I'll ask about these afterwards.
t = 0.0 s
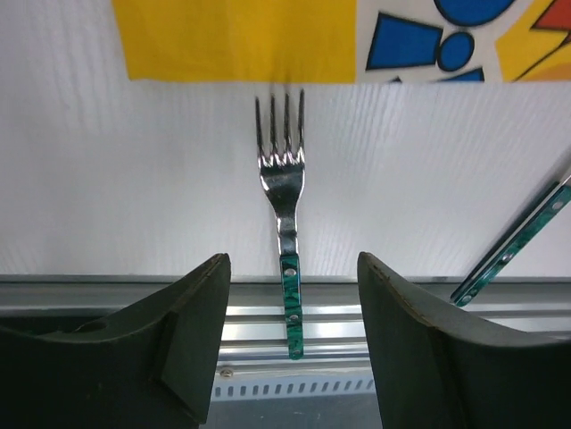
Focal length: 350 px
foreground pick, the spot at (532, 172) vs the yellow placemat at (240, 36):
The yellow placemat at (240, 36)
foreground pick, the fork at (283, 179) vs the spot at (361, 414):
The fork at (283, 179)
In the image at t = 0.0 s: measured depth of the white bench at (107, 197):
18 centimetres
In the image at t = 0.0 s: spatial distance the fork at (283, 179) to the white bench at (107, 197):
9 centimetres
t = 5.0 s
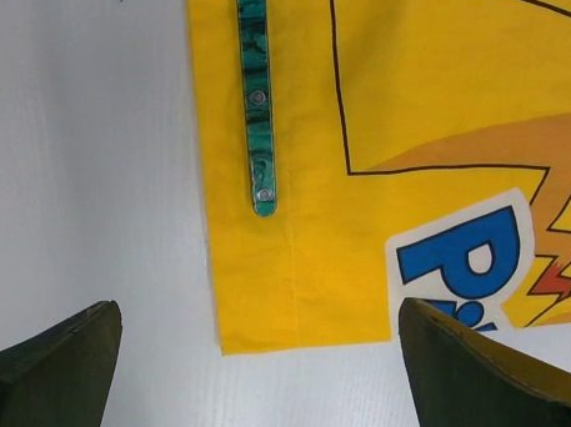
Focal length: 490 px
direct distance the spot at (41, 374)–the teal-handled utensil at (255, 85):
16 centimetres
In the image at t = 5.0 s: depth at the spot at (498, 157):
25 centimetres
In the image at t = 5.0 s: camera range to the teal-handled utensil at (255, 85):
22 centimetres
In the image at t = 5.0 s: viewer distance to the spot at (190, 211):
24 centimetres
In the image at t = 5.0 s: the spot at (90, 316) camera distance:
12 centimetres
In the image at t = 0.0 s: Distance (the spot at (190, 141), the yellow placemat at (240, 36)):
5 centimetres
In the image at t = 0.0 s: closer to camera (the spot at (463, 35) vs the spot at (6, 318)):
The spot at (463, 35)
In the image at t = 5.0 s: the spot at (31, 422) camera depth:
9 centimetres
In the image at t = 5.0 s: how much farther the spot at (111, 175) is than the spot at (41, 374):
14 centimetres
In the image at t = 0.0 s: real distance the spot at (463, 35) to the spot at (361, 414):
37 centimetres
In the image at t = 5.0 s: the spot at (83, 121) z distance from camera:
22 centimetres
